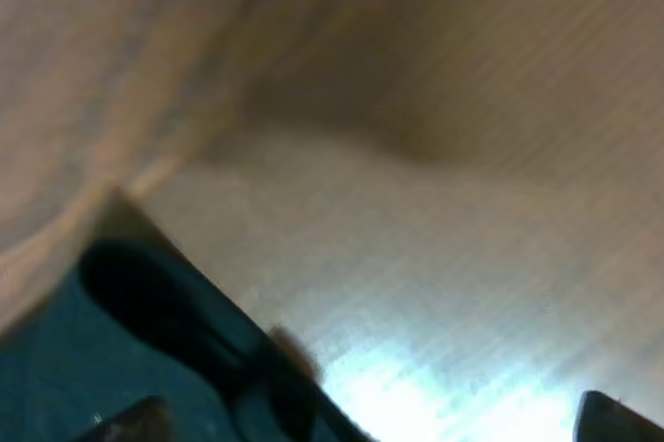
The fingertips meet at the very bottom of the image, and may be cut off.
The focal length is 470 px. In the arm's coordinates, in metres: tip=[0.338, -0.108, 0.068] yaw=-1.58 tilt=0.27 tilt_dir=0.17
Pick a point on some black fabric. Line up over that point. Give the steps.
Black fabric: pixel (139, 335)
Going straight down, the gripper lands at: (381, 318)
Gap right in the image ~ -0.091 m
Gap up in the image ~ -0.008 m
Image right, in the arm's axes = (cos(yaw), sin(yaw)) = (cos(-1.58), sin(-1.58)) = (-0.009, -1.000)
Image up, in the arm's axes = (-sin(yaw), cos(yaw)) = (1.000, -0.009)
Move = gap right * image right + gap up * image up = -0.091 * (-0.009, -1.000) + (-0.008) * (1.000, -0.009) = (-0.007, 0.091) m
New position = tip + move = (0.338, -0.108) + (-0.007, 0.091) = (0.331, -0.017) m
Distance to move = sqrt((-0.007)**2 + 0.091**2) = 0.091 m
Lined up to begin with (within 0.02 m)? 0.091 >= 0.02, so no
